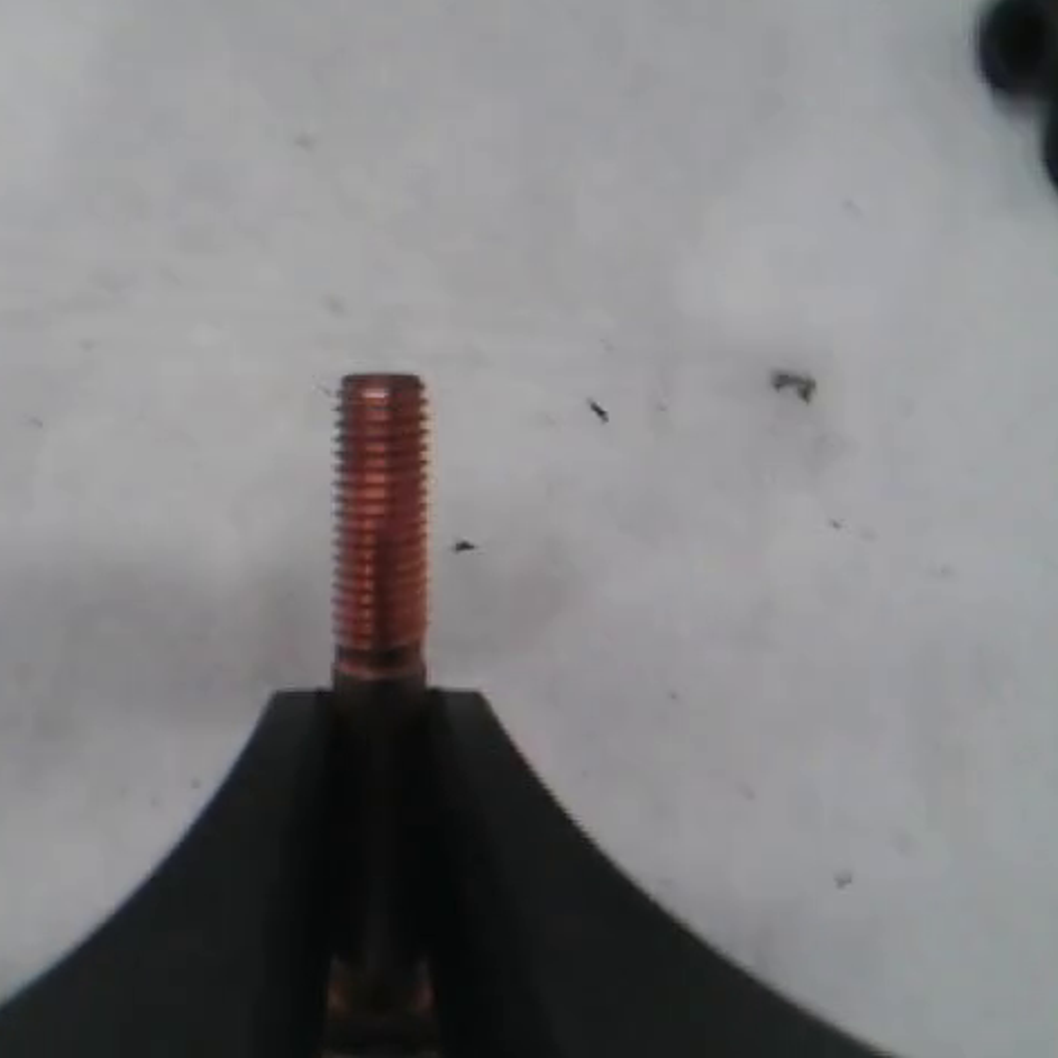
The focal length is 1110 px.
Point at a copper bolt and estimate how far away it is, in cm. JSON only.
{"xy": [382, 405], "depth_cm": 10.4}
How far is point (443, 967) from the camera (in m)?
0.10
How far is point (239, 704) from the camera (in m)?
0.16
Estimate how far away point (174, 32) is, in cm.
15.7
